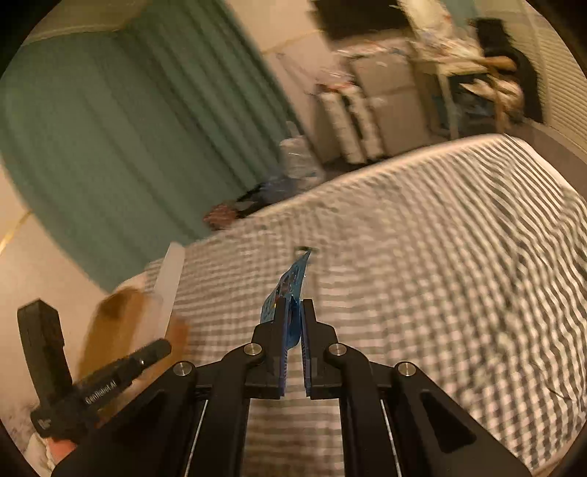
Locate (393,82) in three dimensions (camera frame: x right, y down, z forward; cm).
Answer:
(68.1, -111.7, 113.6)

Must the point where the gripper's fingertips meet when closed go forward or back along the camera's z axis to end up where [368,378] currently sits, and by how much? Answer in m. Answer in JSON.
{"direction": "back", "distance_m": 0.069}

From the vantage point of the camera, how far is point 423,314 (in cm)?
22.6

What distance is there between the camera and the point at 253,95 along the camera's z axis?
5.254 feet

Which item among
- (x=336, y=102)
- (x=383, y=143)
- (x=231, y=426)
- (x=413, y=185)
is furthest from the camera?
(x=383, y=143)

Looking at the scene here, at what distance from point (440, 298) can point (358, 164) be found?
158.1cm

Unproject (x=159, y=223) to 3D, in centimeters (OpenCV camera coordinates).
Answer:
(-81.6, -13.7, 119.9)

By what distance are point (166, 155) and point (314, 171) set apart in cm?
115.5

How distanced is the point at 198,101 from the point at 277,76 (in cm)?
74.1

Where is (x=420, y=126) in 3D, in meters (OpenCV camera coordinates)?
(0.963, -0.899, 1.338)

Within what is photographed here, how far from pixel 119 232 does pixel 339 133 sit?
4.942 feet

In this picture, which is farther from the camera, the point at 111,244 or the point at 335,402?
the point at 111,244

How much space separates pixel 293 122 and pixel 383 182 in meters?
1.674

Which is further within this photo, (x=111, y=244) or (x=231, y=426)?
(x=111, y=244)

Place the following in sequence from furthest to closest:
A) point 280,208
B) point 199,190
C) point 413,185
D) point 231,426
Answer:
point 199,190, point 280,208, point 413,185, point 231,426

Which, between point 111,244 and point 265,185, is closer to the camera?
point 111,244

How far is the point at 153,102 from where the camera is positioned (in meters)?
1.362

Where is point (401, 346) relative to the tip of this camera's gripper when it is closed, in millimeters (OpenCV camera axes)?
(121, 77, 87)

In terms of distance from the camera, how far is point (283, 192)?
163.0 cm

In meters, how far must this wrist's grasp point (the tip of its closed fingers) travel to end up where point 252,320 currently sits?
0.236

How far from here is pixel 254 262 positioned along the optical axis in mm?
423

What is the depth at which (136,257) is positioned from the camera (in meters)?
0.998

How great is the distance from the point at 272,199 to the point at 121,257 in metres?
1.132

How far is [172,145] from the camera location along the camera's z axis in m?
1.542

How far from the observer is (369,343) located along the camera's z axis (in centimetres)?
23.6

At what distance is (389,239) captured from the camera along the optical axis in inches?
12.28

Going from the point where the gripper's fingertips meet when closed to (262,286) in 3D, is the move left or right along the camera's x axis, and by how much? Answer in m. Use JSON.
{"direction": "left", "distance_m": 0.053}
